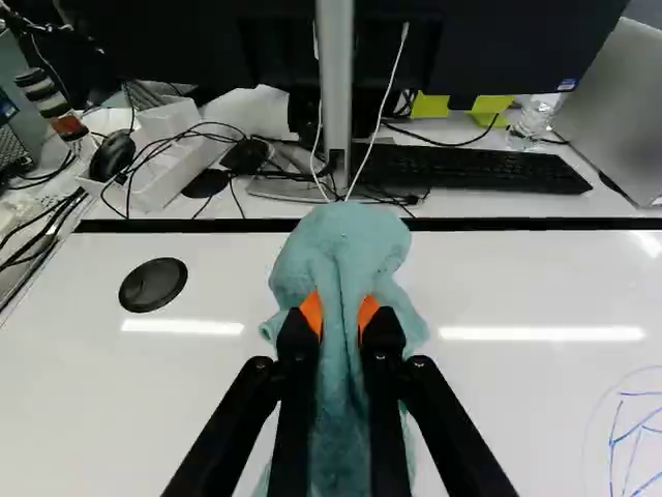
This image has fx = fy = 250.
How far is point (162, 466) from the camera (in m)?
0.230
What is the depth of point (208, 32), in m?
0.342
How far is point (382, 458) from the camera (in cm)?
8.5
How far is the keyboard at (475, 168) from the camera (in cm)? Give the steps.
Physical span ≈ 40.4 cm
Opposite edges: (365, 164), (577, 173)
Apparent span = √((577 − 365)² + (173 − 164)²) = 212 px
Depth = focal length × physical span ÷ apparent span = 250 × 40.4 ÷ 212 = 47.6 cm
